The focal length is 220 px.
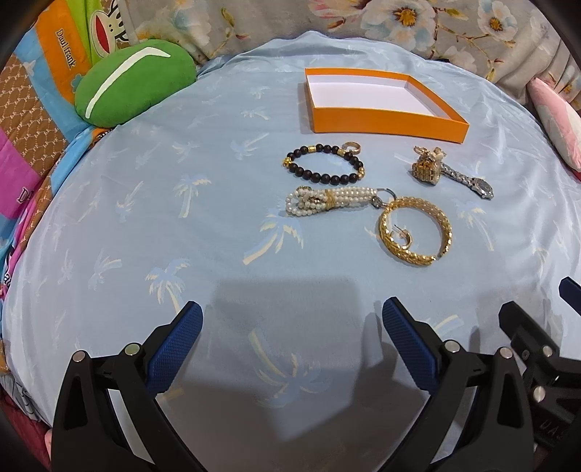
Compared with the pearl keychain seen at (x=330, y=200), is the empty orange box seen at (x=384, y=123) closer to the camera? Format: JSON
{"estimate": false}
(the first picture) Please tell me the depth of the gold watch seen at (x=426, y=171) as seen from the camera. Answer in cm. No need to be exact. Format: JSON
{"estimate_cm": 17}
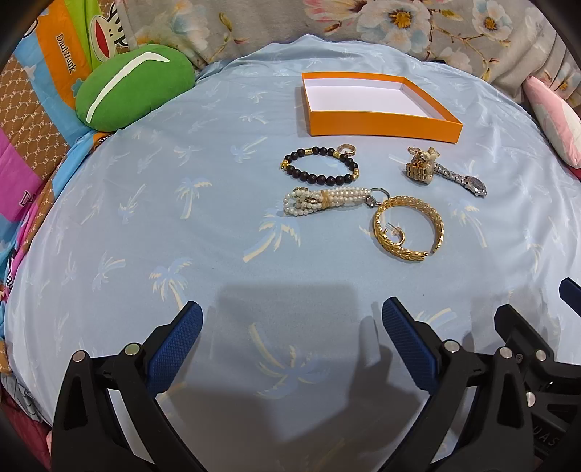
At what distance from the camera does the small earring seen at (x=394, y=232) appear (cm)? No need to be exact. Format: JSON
{"estimate_cm": 16}
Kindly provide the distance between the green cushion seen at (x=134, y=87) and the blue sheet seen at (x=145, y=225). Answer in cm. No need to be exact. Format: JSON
{"estimate_cm": 47}
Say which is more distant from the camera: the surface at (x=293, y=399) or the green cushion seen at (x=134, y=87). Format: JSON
{"estimate": "green cushion seen at (x=134, y=87)"}
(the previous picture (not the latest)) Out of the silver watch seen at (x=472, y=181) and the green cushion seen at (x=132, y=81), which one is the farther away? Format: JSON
{"estimate": "green cushion"}
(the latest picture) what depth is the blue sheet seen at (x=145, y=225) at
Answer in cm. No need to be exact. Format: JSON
{"estimate_cm": 19}
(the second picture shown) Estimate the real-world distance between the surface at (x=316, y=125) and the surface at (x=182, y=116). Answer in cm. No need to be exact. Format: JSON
{"estimate_cm": 28}
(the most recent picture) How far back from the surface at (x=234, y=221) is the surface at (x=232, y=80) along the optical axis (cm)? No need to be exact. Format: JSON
{"estimate_cm": 23}
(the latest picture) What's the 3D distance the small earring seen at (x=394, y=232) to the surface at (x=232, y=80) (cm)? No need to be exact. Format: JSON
{"estimate_cm": 48}
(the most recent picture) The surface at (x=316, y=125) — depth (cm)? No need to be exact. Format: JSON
{"estimate_cm": 22}
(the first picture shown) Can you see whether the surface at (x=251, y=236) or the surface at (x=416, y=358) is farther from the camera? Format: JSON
{"estimate": "surface at (x=251, y=236)"}
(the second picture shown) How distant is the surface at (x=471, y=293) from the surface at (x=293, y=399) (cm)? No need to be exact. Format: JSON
{"estimate_cm": 14}
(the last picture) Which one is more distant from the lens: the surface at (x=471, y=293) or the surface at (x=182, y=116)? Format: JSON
{"estimate": "surface at (x=182, y=116)"}
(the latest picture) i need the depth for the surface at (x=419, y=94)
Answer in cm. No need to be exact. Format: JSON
{"estimate_cm": 28}
